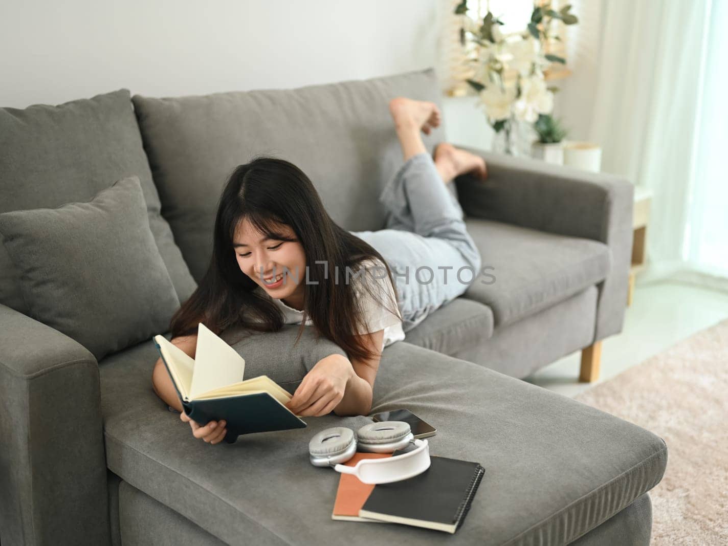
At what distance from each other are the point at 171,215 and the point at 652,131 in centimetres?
222

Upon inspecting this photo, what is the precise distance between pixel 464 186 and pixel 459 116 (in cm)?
69

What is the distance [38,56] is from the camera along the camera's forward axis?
210 centimetres

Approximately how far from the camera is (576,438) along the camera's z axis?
141cm

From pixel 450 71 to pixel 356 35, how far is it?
54 centimetres

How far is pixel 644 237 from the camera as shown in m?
3.27

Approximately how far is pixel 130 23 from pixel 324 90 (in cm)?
57

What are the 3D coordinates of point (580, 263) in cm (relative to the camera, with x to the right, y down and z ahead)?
(63, -3, 235)

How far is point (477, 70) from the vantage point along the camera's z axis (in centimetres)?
296

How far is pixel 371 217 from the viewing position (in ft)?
7.88

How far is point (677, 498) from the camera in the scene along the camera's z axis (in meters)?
1.93

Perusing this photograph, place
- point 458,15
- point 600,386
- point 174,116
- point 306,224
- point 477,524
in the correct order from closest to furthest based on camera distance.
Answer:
point 477,524 < point 306,224 < point 174,116 < point 600,386 < point 458,15

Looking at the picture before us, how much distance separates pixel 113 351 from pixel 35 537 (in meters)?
0.42

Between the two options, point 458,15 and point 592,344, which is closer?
point 592,344

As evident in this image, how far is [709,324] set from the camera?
3.04 meters

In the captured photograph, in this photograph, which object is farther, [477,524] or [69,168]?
[69,168]

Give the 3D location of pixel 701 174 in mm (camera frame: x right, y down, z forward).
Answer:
(1391, -405, 3312)

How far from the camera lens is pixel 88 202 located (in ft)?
5.59

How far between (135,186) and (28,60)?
0.58 metres

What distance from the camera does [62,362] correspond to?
4.48ft

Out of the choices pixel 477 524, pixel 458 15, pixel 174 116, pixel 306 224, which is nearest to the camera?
pixel 477 524

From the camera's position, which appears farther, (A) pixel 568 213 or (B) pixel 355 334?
(A) pixel 568 213

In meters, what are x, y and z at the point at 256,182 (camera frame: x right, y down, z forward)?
(-0.20, -0.17, 1.52)
